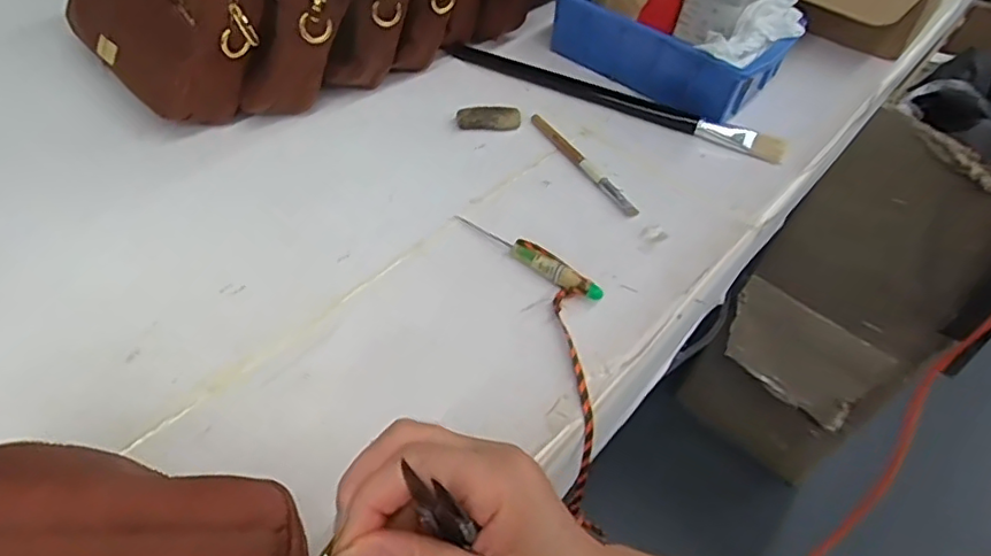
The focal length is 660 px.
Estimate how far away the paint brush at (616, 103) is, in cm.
57.4
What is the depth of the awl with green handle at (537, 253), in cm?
44.1
